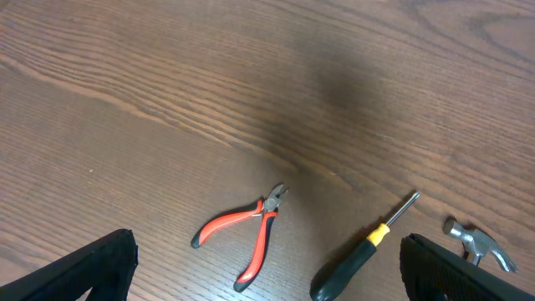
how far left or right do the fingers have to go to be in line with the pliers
left by 0.6 cm
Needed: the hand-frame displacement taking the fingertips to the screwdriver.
right by 5.8 cm, down by 15.3 cm, forward by 9.9 cm
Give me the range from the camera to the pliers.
27.9 cm
